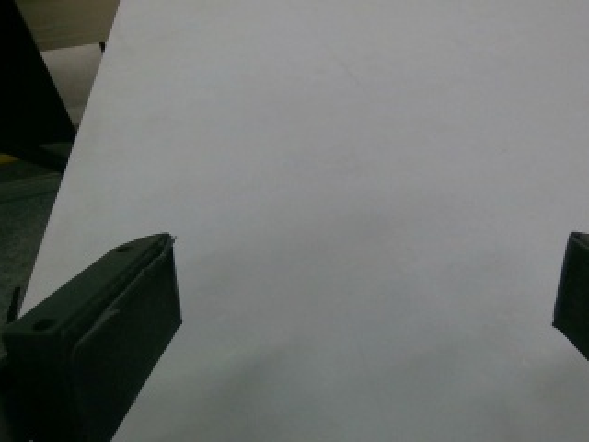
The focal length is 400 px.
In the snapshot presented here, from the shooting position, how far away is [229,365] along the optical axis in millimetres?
126

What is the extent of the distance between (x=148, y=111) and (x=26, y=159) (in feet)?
3.64

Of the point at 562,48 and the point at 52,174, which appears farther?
the point at 52,174

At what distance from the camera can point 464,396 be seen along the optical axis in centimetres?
11.3

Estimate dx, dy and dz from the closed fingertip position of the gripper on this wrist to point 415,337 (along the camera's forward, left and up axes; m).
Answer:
(0.013, -0.020, -0.030)

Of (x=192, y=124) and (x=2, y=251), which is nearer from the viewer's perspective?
(x=192, y=124)

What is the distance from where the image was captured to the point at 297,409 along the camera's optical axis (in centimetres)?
11.5

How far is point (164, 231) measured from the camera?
0.539ft

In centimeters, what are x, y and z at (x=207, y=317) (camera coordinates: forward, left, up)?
(13.7, 2.9, -3.3)

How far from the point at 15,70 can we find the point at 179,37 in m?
0.95

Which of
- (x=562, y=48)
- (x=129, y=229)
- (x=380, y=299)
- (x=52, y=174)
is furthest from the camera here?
(x=52, y=174)

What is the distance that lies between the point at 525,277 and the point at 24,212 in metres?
1.39

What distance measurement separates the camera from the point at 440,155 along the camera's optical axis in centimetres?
18.1

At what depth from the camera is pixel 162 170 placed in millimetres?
188

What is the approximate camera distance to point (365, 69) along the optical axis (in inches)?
9.26

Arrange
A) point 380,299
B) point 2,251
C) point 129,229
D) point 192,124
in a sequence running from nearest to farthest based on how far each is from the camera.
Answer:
point 380,299
point 129,229
point 192,124
point 2,251

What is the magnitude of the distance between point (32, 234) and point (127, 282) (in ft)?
4.24

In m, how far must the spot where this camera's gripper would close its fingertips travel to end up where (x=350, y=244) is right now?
0.04

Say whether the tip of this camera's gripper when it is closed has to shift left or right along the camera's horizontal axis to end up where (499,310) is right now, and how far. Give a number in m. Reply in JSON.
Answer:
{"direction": "right", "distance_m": 0.051}

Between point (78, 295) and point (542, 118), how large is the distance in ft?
0.70

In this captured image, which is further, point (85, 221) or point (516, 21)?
point (516, 21)

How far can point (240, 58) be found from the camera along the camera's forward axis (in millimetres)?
254

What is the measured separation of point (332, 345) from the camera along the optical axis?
127mm

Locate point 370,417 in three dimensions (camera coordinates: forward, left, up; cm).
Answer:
(11.2, -2.2, -5.6)

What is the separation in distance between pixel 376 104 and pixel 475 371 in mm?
144

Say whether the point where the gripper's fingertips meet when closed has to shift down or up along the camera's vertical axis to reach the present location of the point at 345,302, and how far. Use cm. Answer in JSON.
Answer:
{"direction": "down", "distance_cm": 2.1}

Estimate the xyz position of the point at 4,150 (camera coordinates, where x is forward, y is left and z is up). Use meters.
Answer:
(1.087, 0.745, 0.183)
